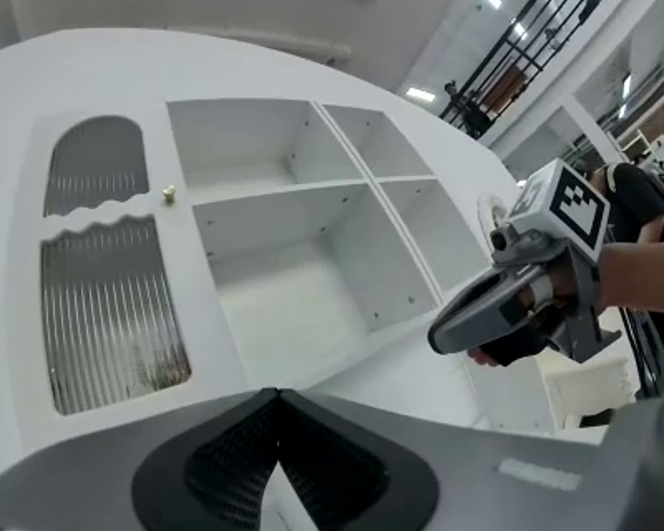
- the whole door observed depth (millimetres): 250
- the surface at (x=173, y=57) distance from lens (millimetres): 855
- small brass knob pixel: (x=170, y=196)
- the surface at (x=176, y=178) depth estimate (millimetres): 344
